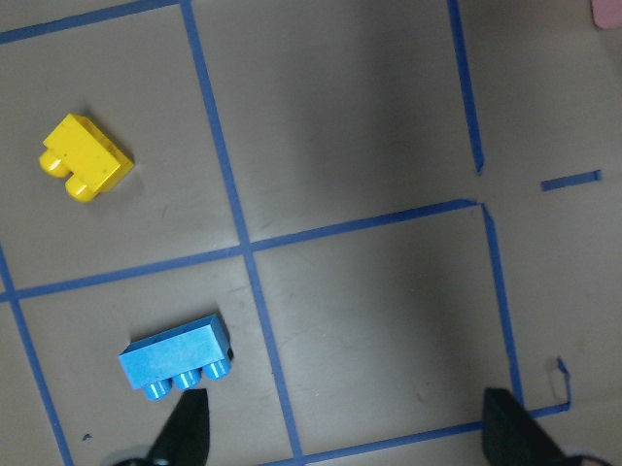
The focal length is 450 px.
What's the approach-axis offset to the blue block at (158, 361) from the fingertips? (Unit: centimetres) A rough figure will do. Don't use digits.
Twenty-six centimetres
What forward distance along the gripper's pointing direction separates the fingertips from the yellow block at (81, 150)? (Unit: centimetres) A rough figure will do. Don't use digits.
Twenty-five centimetres
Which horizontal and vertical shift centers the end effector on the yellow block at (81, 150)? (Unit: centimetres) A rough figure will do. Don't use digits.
Left twenty-two centimetres, up ten centimetres
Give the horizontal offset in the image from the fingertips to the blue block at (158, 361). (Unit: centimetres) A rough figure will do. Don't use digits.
Left sixteen centimetres
